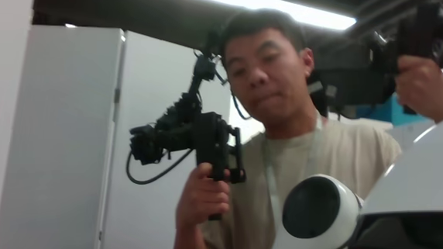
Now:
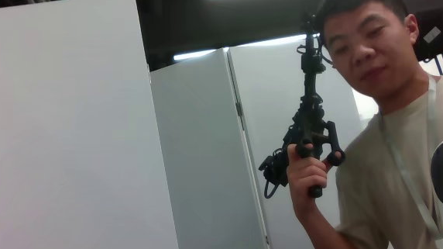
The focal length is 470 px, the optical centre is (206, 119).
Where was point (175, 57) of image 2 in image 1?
[67, 25]
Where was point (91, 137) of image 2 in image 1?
out of view
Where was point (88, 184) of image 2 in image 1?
out of view
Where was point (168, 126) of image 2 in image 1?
[34, 88]
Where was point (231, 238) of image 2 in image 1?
[62, 224]
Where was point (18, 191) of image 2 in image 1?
out of view
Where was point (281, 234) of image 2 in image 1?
[116, 233]
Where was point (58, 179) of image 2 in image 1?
out of view
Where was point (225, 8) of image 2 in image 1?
out of view
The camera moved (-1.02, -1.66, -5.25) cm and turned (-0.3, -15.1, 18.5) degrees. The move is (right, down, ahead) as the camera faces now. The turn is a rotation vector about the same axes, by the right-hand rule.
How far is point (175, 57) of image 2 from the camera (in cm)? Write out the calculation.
Same point in image 1: (67, 25)
Lens distortion: small
With the camera's turn undone = (67, 25) rotated by (0.3, 15.1, -18.5) degrees = (171, 54)
Disparity in x = 171 - 175 = -4 px, too small to triangulate
Depth ≈ 521.1 cm
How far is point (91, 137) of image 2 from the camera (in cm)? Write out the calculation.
Same point in image 1: out of view, so can't triangulate
Depth ≈ 87.7 cm
